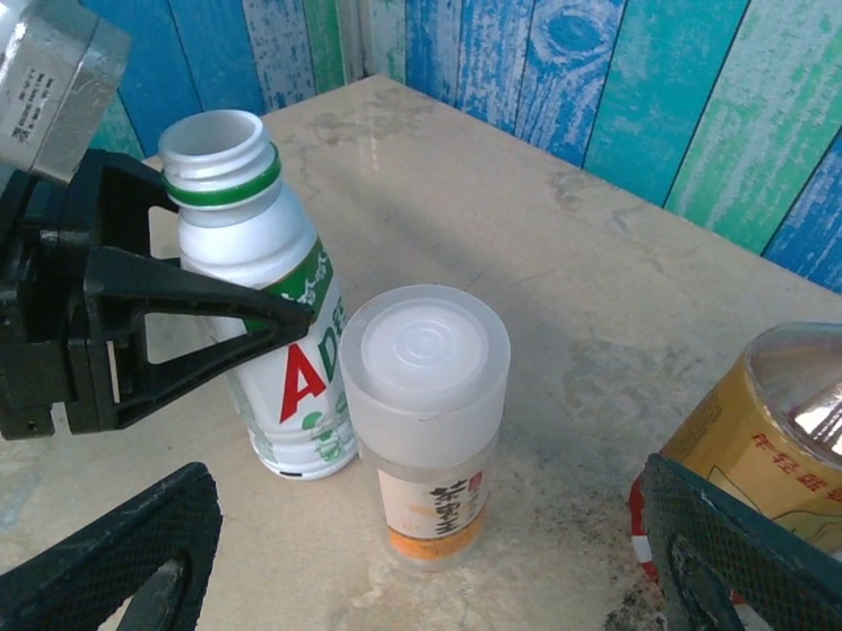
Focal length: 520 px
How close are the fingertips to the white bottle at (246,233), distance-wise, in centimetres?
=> About 12.3 cm straight-line.
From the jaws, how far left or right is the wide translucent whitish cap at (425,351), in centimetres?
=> Should be 0.1 cm left.
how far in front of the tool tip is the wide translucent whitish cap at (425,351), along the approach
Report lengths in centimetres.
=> It's 7.4 cm.
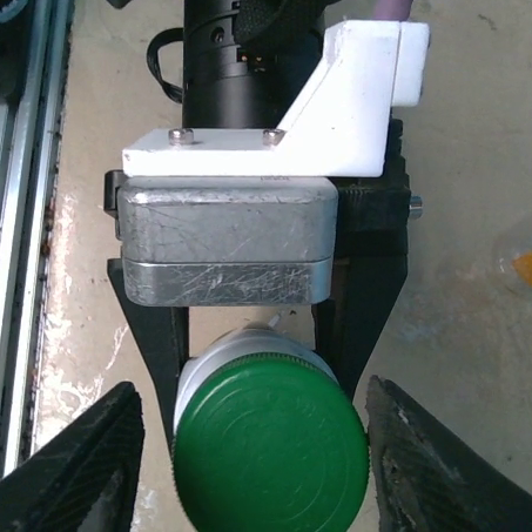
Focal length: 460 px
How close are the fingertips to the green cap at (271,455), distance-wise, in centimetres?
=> About 1.0 cm straight-line.
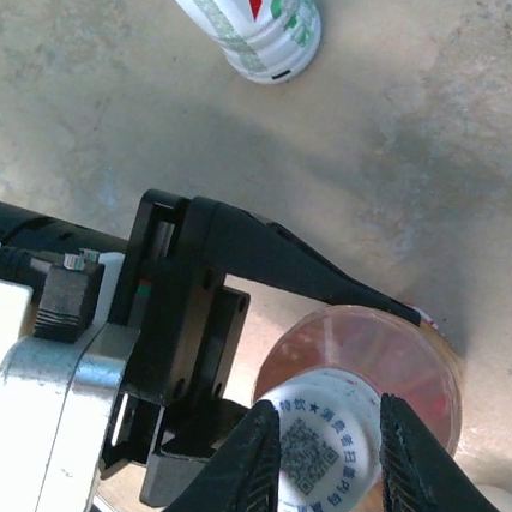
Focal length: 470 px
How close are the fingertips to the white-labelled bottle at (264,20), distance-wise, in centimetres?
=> About 23.5 cm straight-line.
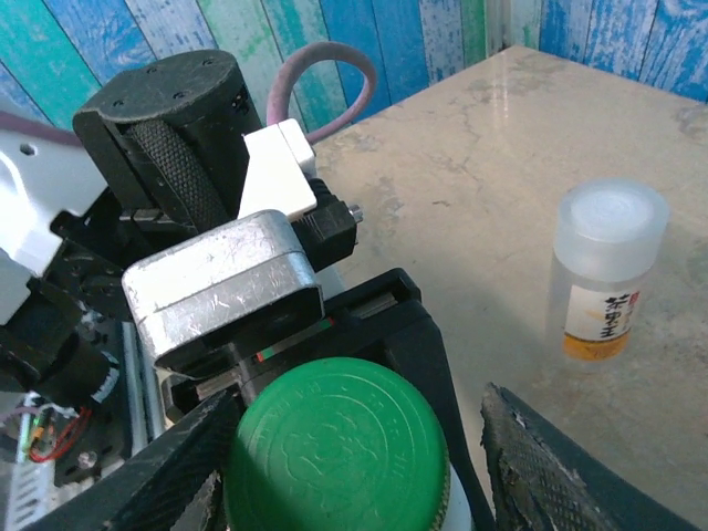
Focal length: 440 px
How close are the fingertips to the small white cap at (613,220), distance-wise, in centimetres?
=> About 21.8 cm straight-line.
